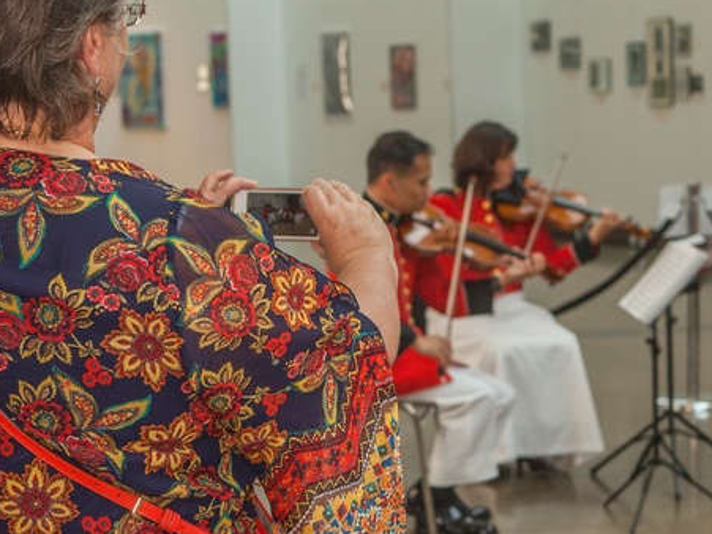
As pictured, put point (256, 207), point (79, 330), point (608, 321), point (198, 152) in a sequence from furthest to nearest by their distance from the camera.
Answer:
point (198, 152), point (608, 321), point (256, 207), point (79, 330)

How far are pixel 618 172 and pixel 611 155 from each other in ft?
0.47

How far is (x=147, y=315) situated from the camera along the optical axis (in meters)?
1.64

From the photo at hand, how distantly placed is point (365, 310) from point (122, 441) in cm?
28

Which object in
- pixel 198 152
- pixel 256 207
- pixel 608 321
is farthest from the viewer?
pixel 198 152

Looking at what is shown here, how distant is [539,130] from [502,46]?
2.43 feet

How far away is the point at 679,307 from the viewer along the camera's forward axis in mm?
12375

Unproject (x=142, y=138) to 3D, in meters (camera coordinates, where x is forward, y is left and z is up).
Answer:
(19.13, 2.14, 1.29)

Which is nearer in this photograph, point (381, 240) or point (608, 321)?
point (381, 240)

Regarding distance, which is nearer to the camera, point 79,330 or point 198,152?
point 79,330

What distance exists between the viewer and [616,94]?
1415 centimetres

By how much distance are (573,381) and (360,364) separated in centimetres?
535

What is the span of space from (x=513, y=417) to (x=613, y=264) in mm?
7840

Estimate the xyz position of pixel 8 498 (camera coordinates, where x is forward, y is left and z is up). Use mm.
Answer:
(1673, 305, -204)

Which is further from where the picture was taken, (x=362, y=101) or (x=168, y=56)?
(x=168, y=56)

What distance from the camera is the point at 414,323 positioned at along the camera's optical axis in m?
6.55

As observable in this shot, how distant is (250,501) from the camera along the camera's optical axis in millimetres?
1813

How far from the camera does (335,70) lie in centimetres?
1542

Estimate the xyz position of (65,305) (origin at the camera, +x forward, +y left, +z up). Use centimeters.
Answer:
(164, 25, -3)

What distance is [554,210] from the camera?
24.8ft

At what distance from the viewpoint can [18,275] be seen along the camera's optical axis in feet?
5.40

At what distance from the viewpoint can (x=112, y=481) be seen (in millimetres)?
1677

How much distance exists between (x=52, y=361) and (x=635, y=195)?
12756 mm
